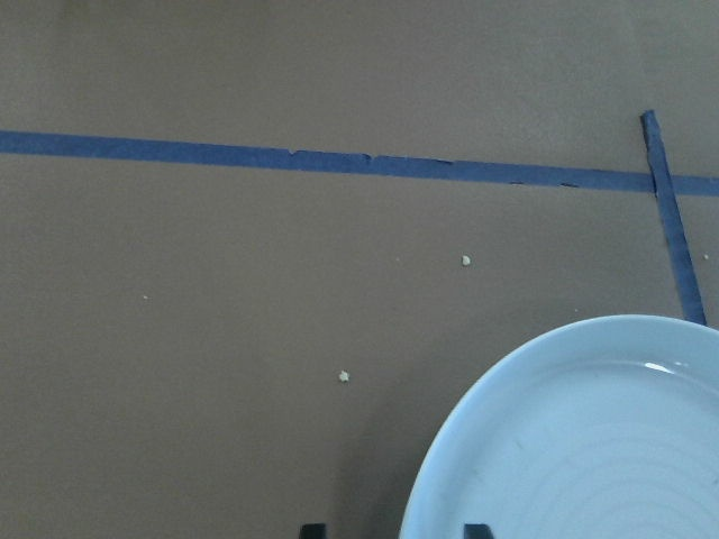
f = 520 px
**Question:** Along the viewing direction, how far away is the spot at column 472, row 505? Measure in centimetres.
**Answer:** Around 16.6 centimeters

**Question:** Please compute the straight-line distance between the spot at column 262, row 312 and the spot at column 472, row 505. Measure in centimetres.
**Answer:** Around 9.4 centimeters

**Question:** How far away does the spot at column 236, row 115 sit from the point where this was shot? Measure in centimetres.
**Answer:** Around 20.7 centimeters

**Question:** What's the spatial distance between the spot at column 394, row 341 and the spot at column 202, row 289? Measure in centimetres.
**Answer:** Around 7.0 centimeters

